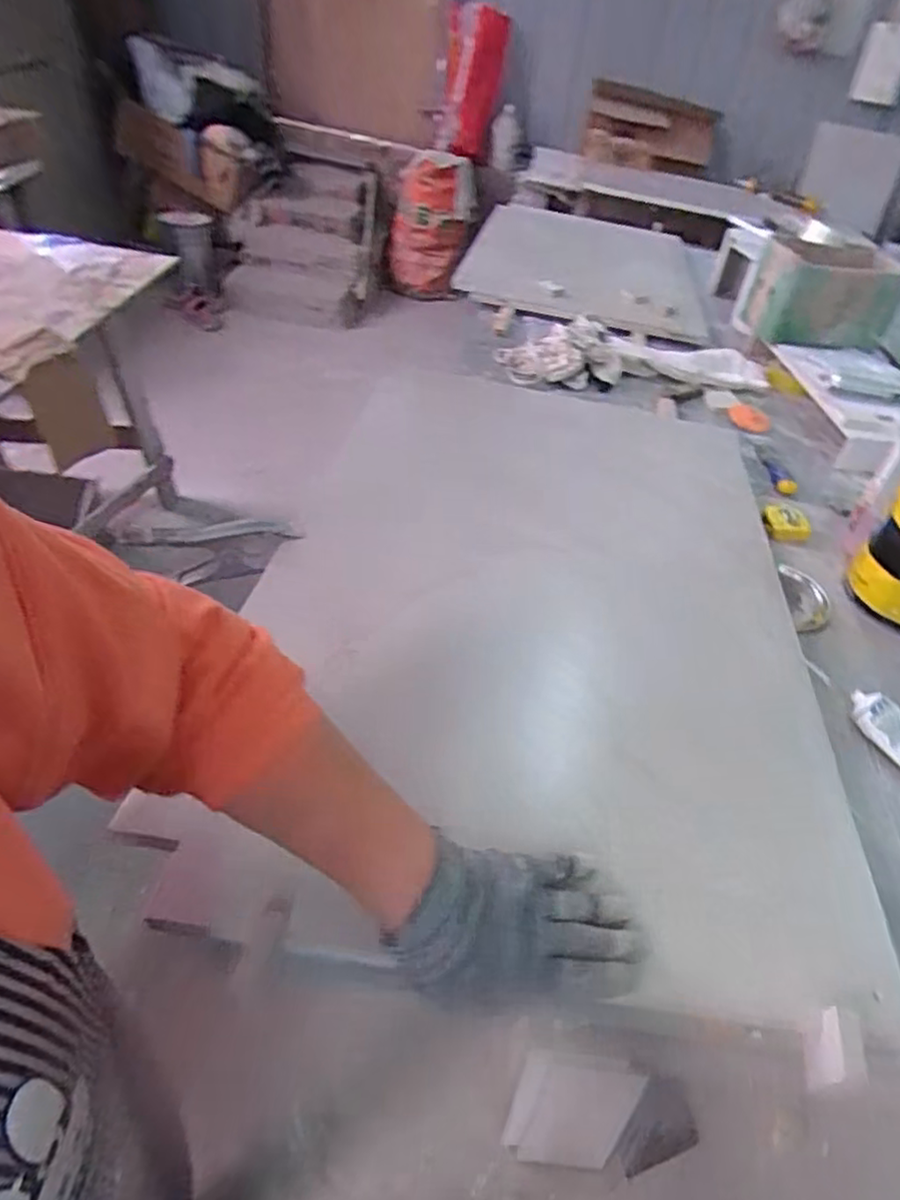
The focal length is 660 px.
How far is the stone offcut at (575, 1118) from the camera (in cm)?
109.0
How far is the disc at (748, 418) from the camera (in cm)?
120.3
